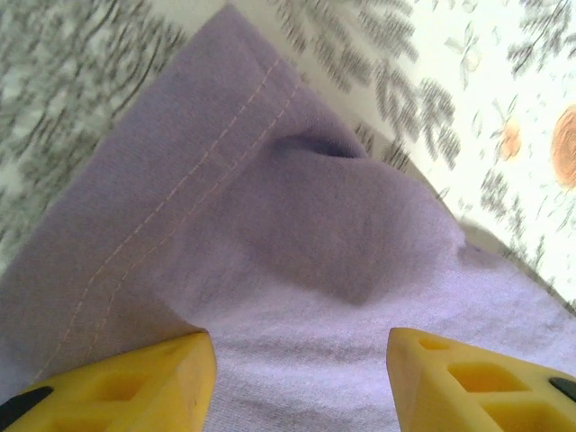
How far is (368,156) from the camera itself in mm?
110

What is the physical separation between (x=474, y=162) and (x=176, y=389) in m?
0.13

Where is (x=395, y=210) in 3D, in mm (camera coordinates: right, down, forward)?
(33, -2, 109)

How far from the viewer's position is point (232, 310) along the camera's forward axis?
9.2 centimetres

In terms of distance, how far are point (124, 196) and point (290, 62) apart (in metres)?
0.06

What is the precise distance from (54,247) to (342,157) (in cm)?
7.4

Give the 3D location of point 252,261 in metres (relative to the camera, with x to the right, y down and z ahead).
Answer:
(-0.010, 0.012, 0.093)

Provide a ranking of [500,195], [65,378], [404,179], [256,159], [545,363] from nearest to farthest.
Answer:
[65,378]
[256,159]
[404,179]
[500,195]
[545,363]

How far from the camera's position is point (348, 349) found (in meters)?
0.12

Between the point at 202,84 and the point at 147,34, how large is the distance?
1.6cm

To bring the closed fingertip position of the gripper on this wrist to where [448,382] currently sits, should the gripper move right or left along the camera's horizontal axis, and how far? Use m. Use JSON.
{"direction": "right", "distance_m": 0.027}

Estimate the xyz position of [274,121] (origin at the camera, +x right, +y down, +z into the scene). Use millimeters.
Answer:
(-4, -24, 89)

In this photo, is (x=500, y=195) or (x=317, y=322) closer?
(x=317, y=322)

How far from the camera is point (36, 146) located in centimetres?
7.1

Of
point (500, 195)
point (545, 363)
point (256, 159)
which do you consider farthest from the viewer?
point (545, 363)

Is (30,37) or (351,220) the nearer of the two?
(30,37)

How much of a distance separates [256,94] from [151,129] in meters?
0.03

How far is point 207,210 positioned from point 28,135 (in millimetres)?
39

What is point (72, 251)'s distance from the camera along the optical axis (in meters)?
0.07

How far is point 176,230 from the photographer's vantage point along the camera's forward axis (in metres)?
0.08

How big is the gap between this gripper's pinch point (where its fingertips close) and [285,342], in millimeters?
11

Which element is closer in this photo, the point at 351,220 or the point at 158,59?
the point at 158,59

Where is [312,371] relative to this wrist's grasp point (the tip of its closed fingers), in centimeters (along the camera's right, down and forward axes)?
(0.5, 1.5, 1.7)

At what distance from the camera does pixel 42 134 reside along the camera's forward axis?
0.07m

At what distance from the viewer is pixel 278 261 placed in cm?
9.6

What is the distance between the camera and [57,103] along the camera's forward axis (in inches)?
2.83

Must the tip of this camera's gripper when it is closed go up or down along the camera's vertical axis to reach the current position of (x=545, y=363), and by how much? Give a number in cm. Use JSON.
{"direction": "down", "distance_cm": 4.0}
